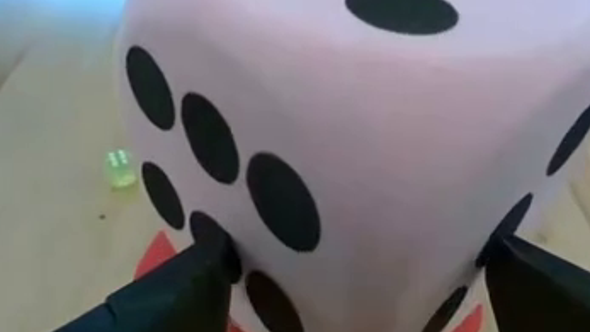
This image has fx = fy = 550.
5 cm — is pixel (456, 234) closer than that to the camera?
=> No
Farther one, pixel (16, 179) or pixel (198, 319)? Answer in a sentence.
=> Pixel (16, 179) is further.
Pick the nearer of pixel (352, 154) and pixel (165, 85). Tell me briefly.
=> Pixel (352, 154).
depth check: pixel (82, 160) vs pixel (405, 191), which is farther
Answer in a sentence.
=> Pixel (82, 160) is the more distant one.
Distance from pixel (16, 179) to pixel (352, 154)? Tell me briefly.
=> Approximately 24.8 cm.
